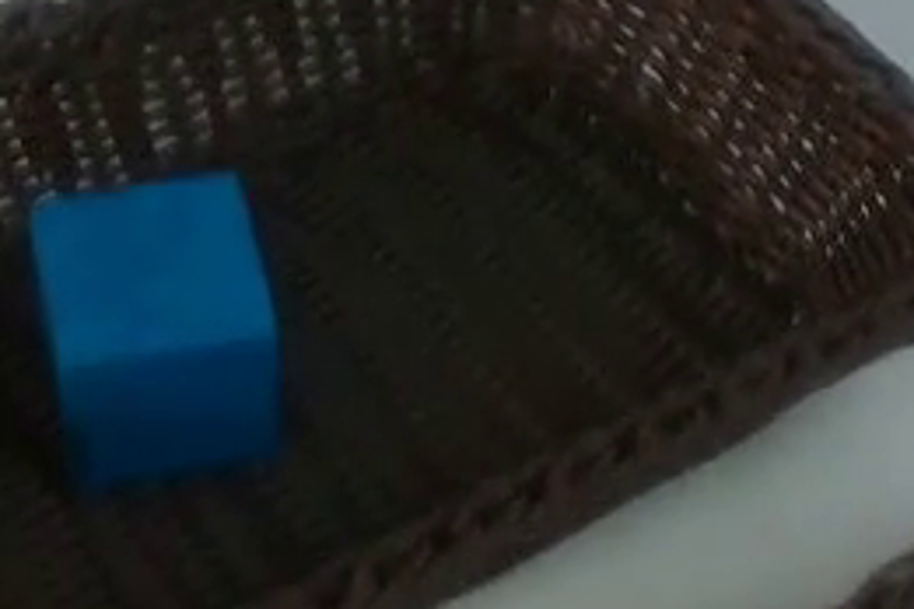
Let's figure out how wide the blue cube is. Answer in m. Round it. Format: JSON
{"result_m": 0.05}

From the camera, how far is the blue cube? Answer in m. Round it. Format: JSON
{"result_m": 0.47}

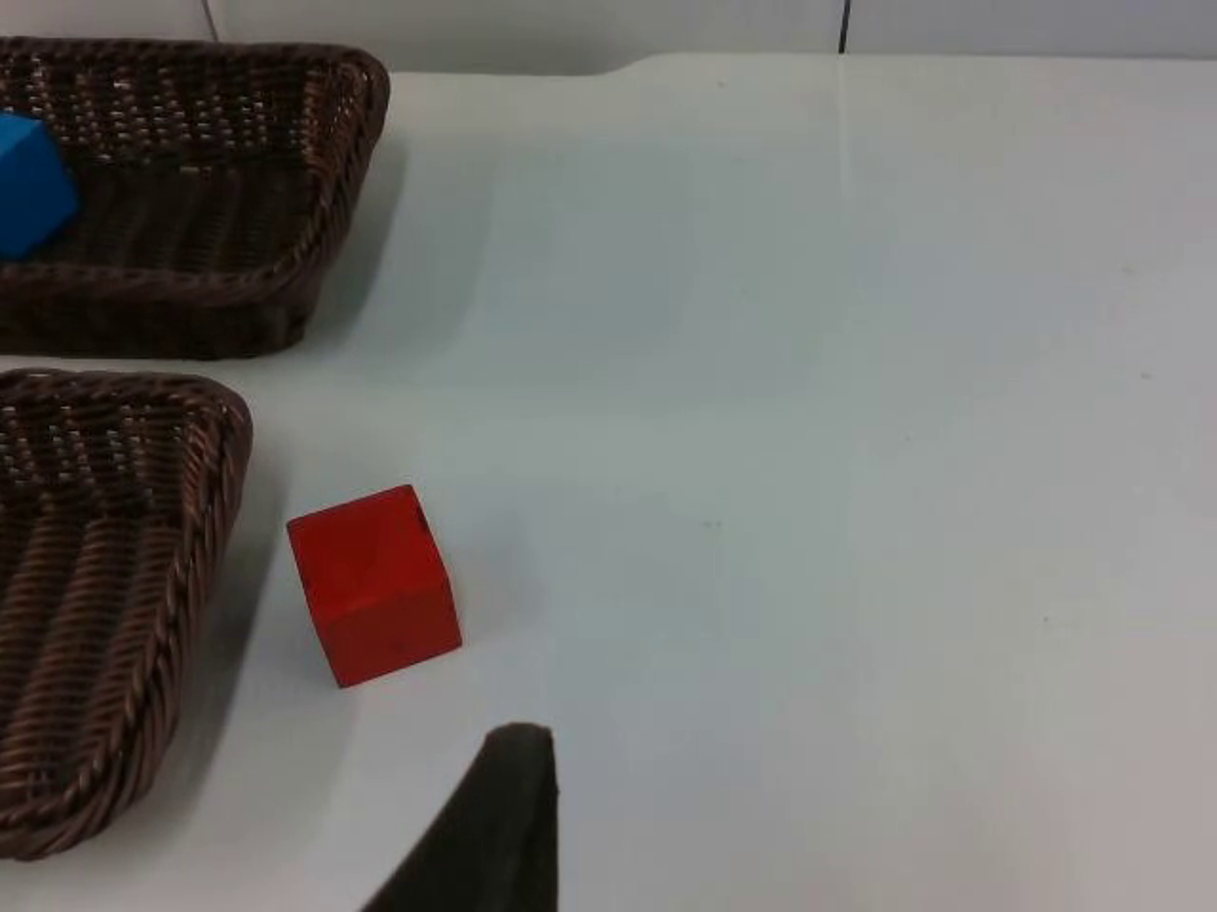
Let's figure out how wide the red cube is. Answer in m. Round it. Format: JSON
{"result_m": 0.05}

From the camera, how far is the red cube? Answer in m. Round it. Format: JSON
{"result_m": 0.41}

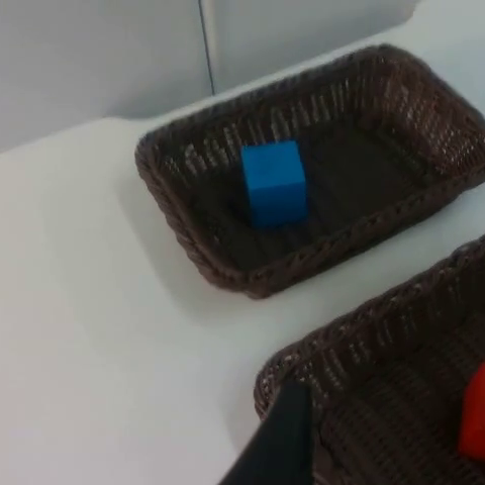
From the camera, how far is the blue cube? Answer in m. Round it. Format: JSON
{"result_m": 0.52}

